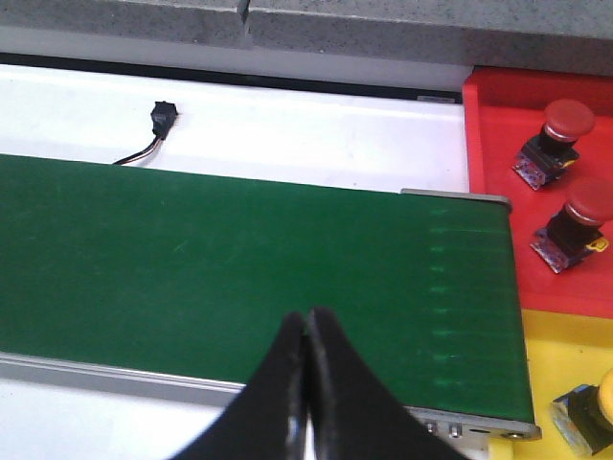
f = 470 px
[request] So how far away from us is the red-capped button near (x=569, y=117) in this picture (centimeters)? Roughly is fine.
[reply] 37
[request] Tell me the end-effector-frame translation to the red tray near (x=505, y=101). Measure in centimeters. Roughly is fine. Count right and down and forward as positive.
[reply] 19, -2, 38
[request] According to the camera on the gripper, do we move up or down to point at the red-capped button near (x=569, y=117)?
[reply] up
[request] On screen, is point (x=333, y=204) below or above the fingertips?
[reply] above
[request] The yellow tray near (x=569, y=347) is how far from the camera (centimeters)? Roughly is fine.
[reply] 34
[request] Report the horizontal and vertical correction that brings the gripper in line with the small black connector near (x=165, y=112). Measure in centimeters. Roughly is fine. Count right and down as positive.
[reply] -14, 0
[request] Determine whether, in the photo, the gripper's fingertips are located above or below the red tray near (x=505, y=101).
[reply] below
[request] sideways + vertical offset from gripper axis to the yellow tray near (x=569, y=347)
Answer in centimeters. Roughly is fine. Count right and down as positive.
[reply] 19, 14
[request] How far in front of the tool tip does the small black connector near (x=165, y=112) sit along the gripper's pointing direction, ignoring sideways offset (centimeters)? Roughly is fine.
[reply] 38
